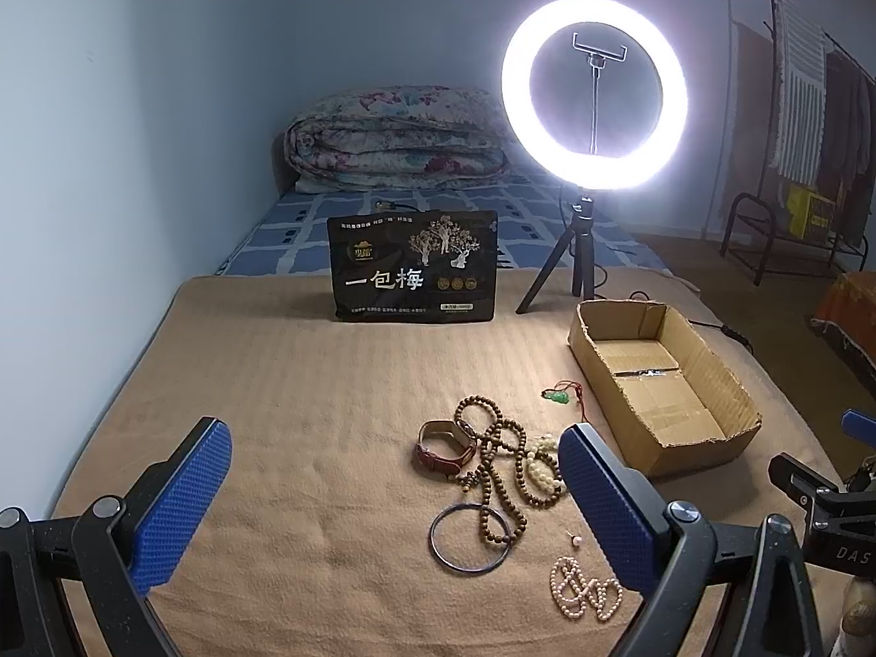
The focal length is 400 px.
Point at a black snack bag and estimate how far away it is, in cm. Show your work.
Location: (415, 265)
Edges: (331, 266), (495, 266)
Span in pixels = 495 - 331 = 164 px
Actual span ≈ 23.6 cm
Depth = focal length × actual span / span in pixels = 400 × 23.6 / 164 = 57.6 cm
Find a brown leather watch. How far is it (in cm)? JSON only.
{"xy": [434, 462], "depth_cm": 36.7}
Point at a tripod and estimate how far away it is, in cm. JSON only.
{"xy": [578, 233], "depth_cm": 52.3}
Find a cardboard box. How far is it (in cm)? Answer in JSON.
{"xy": [676, 409], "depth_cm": 39.5}
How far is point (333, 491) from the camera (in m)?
0.350
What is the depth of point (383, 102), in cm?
110.6
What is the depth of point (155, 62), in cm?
48.9
